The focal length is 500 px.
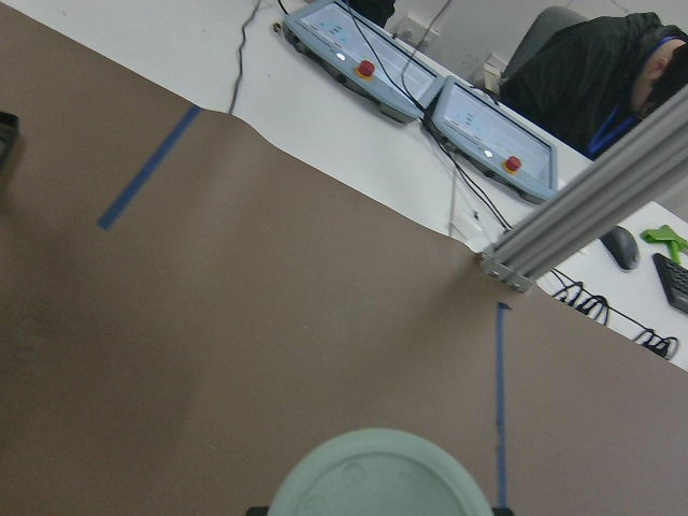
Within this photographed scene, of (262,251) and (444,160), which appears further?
(444,160)

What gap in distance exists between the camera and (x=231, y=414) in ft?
1.166

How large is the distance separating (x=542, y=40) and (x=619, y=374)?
4.103ft

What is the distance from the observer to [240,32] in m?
0.838

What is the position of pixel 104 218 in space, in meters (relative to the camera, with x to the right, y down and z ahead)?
(-0.189, -0.033, 0.395)

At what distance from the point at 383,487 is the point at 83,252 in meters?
0.327

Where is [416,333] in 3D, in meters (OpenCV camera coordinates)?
(0.070, 0.071, 0.485)

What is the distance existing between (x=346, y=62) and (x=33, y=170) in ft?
2.014

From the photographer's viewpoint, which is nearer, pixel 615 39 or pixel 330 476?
pixel 330 476

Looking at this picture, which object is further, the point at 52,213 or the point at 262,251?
the point at 262,251

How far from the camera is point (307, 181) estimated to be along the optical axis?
53.6 cm

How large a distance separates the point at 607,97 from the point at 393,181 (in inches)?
33.99

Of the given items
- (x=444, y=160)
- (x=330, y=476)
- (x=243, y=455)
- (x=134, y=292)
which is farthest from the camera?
(x=444, y=160)

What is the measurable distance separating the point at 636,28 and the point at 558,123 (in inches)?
11.39

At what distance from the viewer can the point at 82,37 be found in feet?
2.137

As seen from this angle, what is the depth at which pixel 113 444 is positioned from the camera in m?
0.309

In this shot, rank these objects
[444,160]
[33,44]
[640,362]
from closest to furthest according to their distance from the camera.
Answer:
1. [33,44]
2. [640,362]
3. [444,160]

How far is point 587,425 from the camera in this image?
0.529 metres

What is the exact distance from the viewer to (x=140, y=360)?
0.346 m

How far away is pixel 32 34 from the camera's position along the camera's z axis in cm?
46.9

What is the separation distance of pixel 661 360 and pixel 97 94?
751 mm

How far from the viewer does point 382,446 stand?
127mm

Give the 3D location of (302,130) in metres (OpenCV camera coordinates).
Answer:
(-0.064, -0.199, 0.761)
